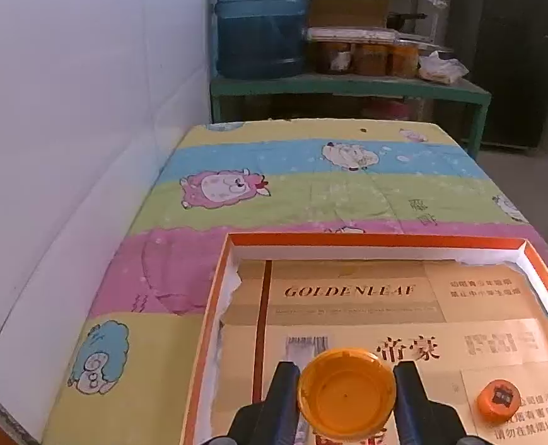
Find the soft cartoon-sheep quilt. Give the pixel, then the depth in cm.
(x=289, y=184), 49.8 cm
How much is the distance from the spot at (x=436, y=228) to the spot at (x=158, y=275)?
About 29.8 cm
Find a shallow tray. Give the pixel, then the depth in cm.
(x=500, y=316), 28.3 cm
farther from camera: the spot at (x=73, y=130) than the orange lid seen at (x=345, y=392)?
Yes
